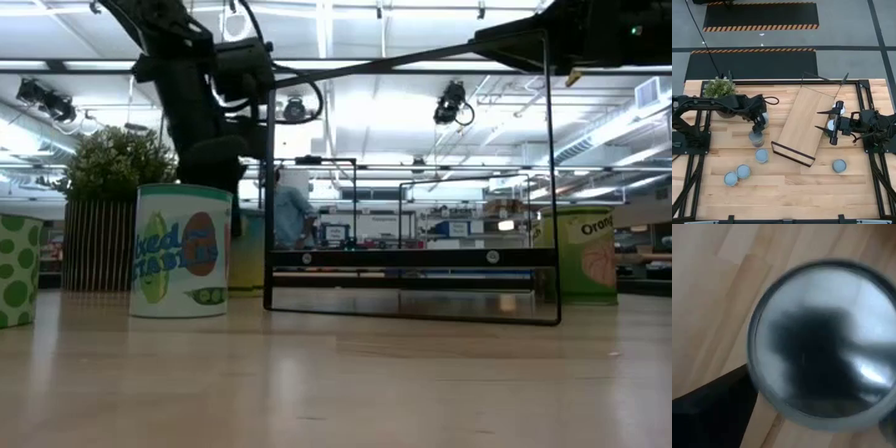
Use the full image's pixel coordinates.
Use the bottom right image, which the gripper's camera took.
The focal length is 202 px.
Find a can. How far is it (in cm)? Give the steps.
Location: (830, 342)
Opposite edges: (832, 260), (832, 430)
Apparent size = 430 - 260 = 170 px
Real size ≈ 6.2 cm
Distance = focal length · real size / apparent size = 202 · 6.2 / 170 = 7.4 cm
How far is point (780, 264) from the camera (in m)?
0.17
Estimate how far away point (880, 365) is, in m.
0.07
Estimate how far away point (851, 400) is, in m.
0.07
